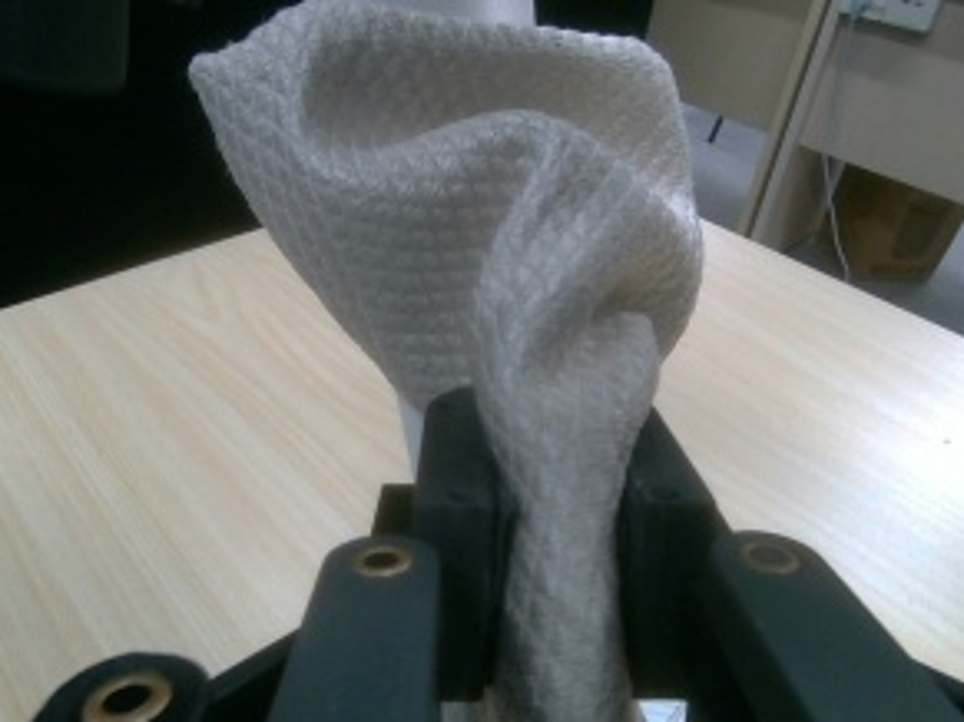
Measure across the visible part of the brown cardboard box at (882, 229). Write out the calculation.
Actual size ≈ 26.6 cm
Opposite edges: (838, 215), (945, 251)
Size in the image = sqrt((945 - 838)^2 + (251 - 215)^2) = 113 px
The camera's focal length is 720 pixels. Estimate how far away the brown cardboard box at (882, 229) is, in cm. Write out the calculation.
Depth = focal length * actual size / size in the image = 720 * 26.6 / 113 = 169.5 cm
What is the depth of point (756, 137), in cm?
242.2
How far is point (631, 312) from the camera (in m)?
0.10
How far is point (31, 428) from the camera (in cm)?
34.1
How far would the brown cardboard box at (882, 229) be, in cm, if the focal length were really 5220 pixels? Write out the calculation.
Depth = focal length * actual size / size in the image = 5220 * 26.6 / 113 = 1228.8 cm
